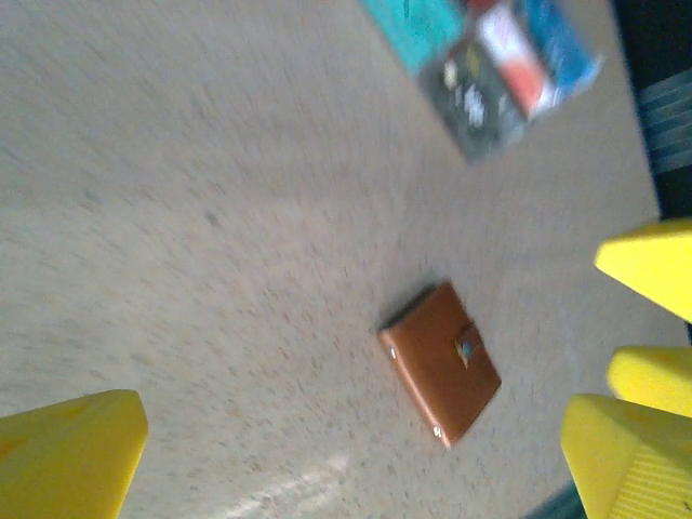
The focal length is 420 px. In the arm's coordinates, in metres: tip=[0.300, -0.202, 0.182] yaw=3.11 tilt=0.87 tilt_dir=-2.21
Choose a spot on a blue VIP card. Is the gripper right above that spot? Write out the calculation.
Blue VIP card: pixel (422, 29)
Going straight down, the gripper lands at: (181, 371)
Gap right in the image ≈ 0.161 m
Gap up in the image ≈ 0.272 m
Image right, in the arm's axes = (cos(yaw), sin(yaw)) = (cos(3.11), sin(3.11)) = (-1.000, 0.032)
Image up, in the arm's axes = (-sin(yaw), cos(yaw)) = (-0.032, -1.000)
Move = gap right · image right + gap up · image up = 0.161 · (-1.000, 0.032) + 0.272 · (-0.032, -1.000) = (-0.170, -0.267) m
Target = tip + move = (0.300, -0.202) + (-0.170, -0.267) = (0.130, -0.469) m
Length of the move = √((-0.170)² + (-0.267)²) = 0.317 m
Lined up (within 0.02 m)? 0.317 ≥ 0.02, so no
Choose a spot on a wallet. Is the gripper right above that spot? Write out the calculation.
Wallet: pixel (430, 341)
Going straight down, the gripper lands at: (181, 371)
Gap right in the image ≈ 0.172 m
Gap up in the image ≈ 0.018 m
Image right, in the arm's axes = (cos(yaw), sin(yaw)) = (cos(3.11), sin(3.11)) = (-1.000, 0.032)
Image up, in the arm's axes = (-sin(yaw), cos(yaw)) = (-0.032, -1.000)
Move = gap right · image right + gap up · image up = 0.172 · (-1.000, 0.032) + 0.018 · (-0.032, -1.000) = (-0.173, -0.012) m
Target = tip + move = (0.300, -0.202) + (-0.173, -0.012) = (0.127, -0.214) m
Length of the move = √((-0.173)² + (-0.012)²) = 0.173 m
Lined up (within 0.02 m)? 0.173 ≥ 0.02, so no
